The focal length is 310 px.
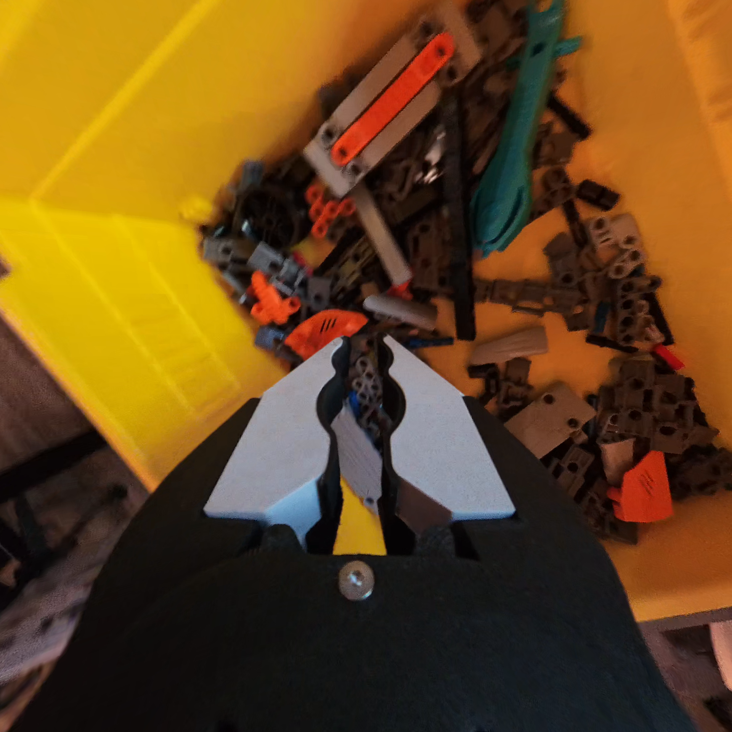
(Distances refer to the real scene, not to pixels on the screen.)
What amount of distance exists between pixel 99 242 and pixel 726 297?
0.238 metres

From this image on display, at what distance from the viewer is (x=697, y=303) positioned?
0.419ft

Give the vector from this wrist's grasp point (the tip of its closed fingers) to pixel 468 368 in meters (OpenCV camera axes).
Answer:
(0.057, 0.016, 0.016)

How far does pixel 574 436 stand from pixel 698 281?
8.6 centimetres

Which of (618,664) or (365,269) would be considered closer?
(618,664)

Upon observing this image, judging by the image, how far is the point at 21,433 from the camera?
1269 mm

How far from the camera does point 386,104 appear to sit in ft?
0.387

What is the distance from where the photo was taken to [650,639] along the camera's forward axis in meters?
0.978

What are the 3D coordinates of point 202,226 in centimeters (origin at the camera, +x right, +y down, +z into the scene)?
(-8.9, -7.6, 16.7)

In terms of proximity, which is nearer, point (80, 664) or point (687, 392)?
point (80, 664)

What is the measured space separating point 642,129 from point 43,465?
4.502ft

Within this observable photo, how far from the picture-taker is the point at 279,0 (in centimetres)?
8.8

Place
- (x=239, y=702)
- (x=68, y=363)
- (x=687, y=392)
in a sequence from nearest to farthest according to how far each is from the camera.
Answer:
(x=239, y=702) → (x=68, y=363) → (x=687, y=392)

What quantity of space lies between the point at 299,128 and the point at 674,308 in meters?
0.189

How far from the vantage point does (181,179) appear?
130mm

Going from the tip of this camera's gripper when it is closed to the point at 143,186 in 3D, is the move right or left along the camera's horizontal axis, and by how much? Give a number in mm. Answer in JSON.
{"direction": "left", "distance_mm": 88}

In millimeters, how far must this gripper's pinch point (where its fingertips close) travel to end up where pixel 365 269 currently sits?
34

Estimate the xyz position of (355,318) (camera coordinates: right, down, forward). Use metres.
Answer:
(-0.006, -0.025, 0.161)

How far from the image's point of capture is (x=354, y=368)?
176 mm

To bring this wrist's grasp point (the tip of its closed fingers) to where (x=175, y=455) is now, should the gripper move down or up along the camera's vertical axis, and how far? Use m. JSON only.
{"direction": "down", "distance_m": 0.046}

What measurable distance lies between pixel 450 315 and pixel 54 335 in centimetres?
15.9

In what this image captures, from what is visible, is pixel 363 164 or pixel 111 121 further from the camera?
pixel 363 164

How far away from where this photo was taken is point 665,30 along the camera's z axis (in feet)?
0.296

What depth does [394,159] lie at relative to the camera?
0.440 feet

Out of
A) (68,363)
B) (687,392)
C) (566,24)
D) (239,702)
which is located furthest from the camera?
(687,392)

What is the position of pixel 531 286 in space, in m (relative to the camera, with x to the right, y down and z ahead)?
(0.080, -0.038, 0.148)

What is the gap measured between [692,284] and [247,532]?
182 millimetres
